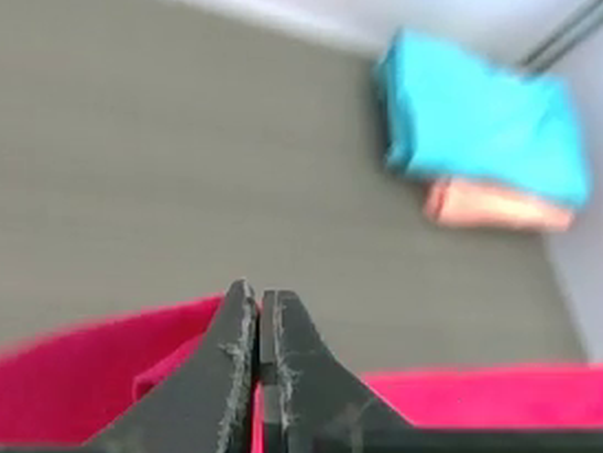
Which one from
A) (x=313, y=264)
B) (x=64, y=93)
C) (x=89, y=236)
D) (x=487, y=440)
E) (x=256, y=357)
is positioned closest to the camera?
(x=487, y=440)

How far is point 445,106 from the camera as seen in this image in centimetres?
98.7

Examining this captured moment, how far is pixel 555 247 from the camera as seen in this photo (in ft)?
3.598

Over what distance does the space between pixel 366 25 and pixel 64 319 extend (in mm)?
583

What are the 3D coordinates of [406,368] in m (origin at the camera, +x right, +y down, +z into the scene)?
(0.099, 0.135, 0.832)

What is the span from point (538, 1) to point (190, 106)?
511 millimetres

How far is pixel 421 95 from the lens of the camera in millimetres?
976

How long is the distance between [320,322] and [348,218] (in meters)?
0.139

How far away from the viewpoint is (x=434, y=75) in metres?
1.008

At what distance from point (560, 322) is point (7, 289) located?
2.110 feet

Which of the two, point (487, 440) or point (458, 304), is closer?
point (487, 440)

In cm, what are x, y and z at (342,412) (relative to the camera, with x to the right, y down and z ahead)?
(0.4, 1.9, 9.1)

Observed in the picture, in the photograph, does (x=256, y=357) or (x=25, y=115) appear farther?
(x=25, y=115)

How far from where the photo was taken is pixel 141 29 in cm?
86.4

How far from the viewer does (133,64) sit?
83.0 cm

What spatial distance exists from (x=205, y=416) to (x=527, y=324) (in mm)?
929

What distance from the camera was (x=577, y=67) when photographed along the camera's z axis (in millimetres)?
1148

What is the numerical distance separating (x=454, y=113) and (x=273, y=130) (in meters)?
0.223

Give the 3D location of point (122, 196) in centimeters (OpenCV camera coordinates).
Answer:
(-15.5, -2.6, 74.1)

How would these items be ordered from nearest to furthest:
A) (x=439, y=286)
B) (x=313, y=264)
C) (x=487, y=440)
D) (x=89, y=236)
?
1. (x=487, y=440)
2. (x=89, y=236)
3. (x=313, y=264)
4. (x=439, y=286)

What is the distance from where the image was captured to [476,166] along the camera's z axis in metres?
0.955

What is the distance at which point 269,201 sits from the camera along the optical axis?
843 mm

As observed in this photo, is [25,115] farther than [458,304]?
No
